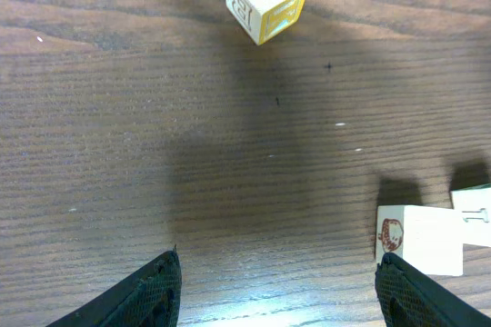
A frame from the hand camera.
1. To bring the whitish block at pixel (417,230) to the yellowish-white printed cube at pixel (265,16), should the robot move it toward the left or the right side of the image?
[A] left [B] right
A
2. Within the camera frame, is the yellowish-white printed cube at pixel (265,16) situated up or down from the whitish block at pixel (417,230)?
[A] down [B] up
B
